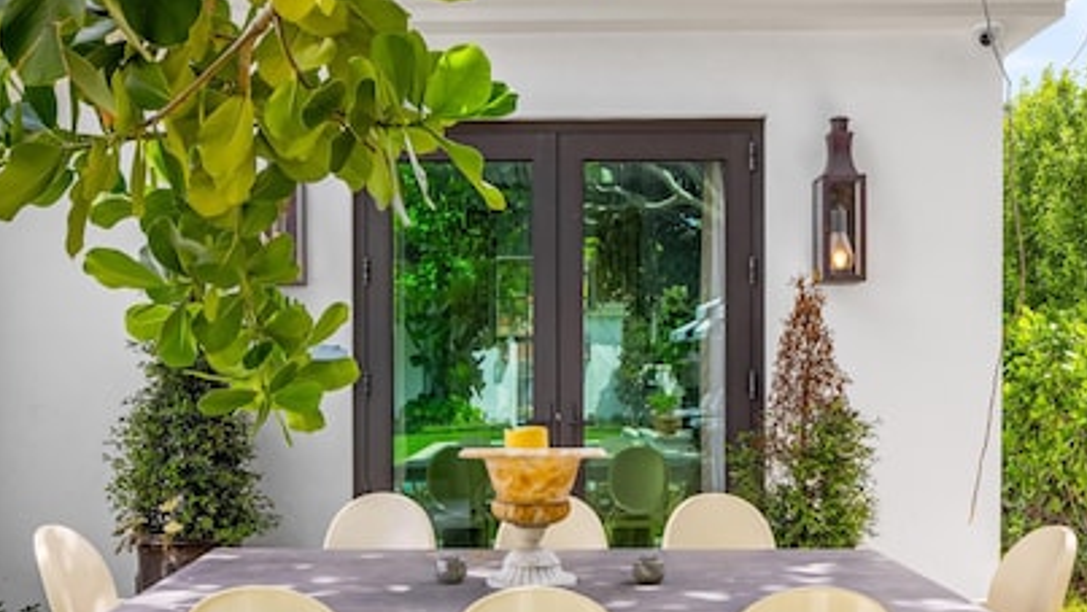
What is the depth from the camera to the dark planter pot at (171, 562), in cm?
503.1
